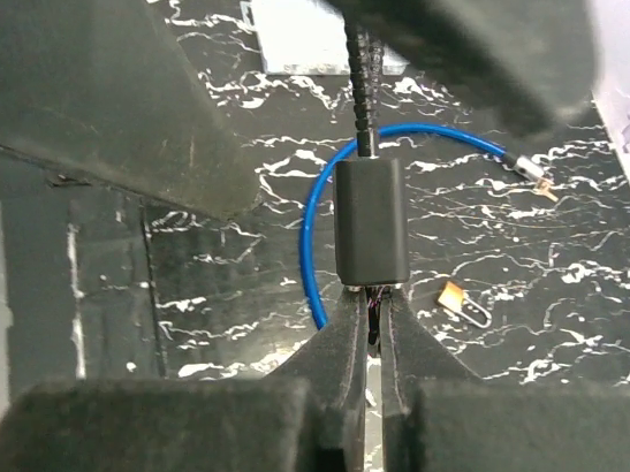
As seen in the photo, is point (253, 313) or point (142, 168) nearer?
point (142, 168)

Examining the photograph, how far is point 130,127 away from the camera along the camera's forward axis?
0.119 m

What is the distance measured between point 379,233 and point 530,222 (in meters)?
0.608

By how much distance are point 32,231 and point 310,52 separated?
36.8 cm

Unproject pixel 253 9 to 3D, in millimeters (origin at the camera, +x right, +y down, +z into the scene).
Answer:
(-74, -282, 629)

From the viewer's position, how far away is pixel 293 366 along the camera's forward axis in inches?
3.40

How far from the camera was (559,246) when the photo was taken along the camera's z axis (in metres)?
0.654

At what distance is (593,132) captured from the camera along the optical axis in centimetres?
75.0

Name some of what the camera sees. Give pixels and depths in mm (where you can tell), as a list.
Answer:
- small brass padlock (464, 302): 590 mm
- black beaded cable (359, 83)

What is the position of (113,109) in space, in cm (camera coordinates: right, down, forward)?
(-4.4, -2.8, 11.7)

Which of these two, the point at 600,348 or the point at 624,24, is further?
the point at 624,24

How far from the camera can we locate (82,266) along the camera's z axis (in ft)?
1.679

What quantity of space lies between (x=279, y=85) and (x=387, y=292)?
55.0cm

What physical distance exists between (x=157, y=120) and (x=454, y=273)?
528 mm

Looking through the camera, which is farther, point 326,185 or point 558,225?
point 558,225

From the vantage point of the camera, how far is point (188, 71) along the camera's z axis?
127mm

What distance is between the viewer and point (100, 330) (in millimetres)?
496

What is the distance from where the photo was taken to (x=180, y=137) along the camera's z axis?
0.125 metres
